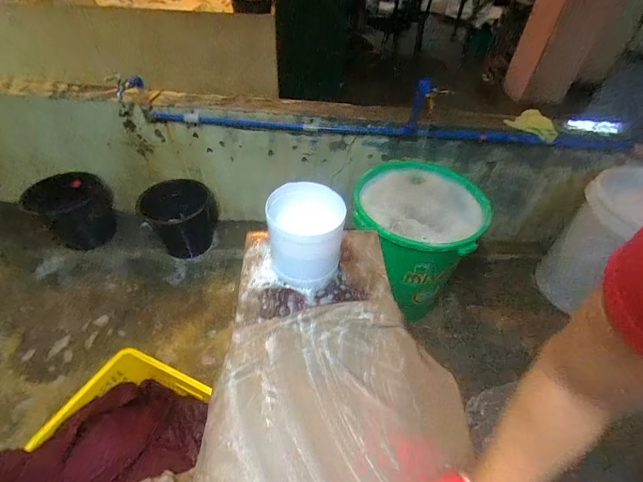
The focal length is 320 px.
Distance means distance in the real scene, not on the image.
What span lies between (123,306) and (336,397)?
1.20 meters

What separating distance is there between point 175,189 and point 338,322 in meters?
1.22

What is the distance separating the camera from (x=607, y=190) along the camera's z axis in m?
1.16

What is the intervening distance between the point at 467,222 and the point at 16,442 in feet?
5.26

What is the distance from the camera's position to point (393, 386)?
0.56 m

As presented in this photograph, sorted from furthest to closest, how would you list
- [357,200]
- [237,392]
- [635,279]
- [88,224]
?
[88,224], [357,200], [237,392], [635,279]

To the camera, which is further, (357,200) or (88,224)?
(88,224)

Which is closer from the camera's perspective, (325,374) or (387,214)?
(325,374)

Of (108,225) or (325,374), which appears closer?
(325,374)

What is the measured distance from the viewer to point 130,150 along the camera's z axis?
1.44 m

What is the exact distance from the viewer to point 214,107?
4.282ft

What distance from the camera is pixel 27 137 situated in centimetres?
142.3

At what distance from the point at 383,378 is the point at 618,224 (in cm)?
108.2

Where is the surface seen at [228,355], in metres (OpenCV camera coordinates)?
(-0.166, 0.205, 0.573)

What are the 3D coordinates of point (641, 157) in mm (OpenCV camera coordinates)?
(1321, -343, 1315)

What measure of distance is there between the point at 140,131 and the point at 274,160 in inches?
22.97

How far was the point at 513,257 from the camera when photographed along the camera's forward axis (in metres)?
1.63

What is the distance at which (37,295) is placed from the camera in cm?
139.9

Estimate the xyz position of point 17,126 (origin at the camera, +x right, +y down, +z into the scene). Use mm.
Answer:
(-1323, -500, 1390)

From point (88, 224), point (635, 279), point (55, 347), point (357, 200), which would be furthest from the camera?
point (88, 224)

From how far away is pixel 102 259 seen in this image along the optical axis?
1.53m

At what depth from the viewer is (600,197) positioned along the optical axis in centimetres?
112.9

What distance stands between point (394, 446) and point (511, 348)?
1020mm
